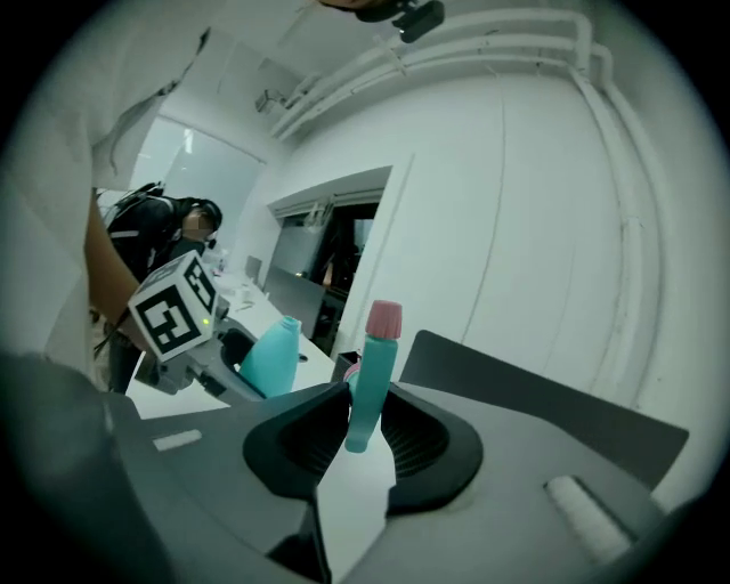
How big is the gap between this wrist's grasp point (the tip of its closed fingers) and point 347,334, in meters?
0.739

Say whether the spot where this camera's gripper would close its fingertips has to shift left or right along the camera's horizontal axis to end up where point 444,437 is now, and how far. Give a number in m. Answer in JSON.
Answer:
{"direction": "right", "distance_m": 0.037}

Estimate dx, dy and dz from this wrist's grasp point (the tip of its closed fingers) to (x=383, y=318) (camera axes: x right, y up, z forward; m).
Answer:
(0.016, 0.041, -0.027)

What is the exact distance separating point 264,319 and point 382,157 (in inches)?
44.12

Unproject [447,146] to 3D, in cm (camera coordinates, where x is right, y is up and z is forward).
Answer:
(40.3, 71.9, 64.3)

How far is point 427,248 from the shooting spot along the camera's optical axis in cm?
66.6

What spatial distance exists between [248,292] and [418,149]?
124.0cm

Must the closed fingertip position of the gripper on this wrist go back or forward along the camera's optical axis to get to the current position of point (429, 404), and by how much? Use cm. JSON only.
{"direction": "back", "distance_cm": 3.5}

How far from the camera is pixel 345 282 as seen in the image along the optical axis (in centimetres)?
167.3

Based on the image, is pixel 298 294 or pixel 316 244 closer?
pixel 298 294

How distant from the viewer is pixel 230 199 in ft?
5.394

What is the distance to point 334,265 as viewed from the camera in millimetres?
1545

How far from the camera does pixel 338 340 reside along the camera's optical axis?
2.800ft

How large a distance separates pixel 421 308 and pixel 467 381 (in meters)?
0.365

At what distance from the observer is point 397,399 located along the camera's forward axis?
83mm

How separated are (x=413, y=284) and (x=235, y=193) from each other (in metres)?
2.380

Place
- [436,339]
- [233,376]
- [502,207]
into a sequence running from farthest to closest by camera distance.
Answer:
1. [502,207]
2. [436,339]
3. [233,376]

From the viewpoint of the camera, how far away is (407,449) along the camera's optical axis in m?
0.074

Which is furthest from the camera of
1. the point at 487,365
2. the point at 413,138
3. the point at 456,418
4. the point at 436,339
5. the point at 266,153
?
the point at 266,153

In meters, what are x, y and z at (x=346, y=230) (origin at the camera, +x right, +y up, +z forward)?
(-0.175, 0.566, 1.504)

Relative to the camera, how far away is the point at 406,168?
75.2cm

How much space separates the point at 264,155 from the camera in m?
1.694

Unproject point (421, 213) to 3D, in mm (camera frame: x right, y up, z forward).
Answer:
(246, 349, 697)

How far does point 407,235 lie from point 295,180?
155.8 cm

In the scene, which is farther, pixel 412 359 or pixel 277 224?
pixel 277 224

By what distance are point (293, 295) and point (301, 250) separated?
1136mm

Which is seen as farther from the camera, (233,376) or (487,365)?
(487,365)
